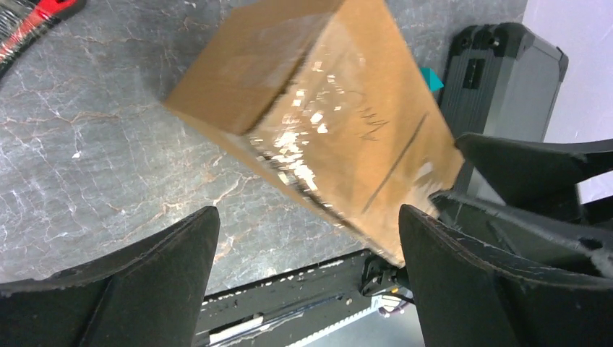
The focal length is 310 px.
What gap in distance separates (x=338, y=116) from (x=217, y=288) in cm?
26.7

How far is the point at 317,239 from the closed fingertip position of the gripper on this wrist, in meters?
0.28

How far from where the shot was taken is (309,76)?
0.15 meters

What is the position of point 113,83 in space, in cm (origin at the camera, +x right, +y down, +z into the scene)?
(-15.3, -7.1, 24.0)

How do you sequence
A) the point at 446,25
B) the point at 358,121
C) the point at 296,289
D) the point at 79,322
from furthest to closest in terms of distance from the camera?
the point at 446,25 → the point at 296,289 → the point at 358,121 → the point at 79,322

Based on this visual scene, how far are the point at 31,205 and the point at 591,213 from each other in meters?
0.40

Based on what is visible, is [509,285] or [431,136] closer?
[509,285]

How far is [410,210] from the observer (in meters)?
0.14

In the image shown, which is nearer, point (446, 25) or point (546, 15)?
point (446, 25)

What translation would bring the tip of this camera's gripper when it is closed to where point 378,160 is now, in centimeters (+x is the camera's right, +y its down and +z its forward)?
(4.5, -2.7, 5.2)

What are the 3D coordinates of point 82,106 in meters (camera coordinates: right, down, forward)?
(-0.172, -0.051, 0.232)

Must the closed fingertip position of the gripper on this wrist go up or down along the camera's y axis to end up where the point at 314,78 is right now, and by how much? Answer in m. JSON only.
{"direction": "up", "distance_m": 0.066}

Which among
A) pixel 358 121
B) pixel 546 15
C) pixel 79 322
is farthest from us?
pixel 546 15

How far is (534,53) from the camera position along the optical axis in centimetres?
44.9

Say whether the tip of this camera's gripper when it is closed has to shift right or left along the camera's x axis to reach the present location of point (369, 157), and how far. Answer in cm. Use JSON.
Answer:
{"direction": "right", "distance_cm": 3.8}

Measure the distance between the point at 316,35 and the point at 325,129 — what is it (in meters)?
0.05

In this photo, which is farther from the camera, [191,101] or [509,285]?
[191,101]

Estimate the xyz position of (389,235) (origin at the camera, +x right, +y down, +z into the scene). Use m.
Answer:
(0.057, 0.045, 0.229)

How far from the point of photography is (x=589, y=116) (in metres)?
0.58

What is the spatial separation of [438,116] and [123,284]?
0.740 feet

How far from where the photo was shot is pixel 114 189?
0.851 ft

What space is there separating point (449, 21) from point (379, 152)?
1.277ft

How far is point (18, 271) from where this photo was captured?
23.5 centimetres

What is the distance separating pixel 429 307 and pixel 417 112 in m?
0.14

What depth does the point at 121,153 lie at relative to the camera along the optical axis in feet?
0.84

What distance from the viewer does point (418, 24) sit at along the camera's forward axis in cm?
43.5

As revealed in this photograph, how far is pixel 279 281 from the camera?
404 mm
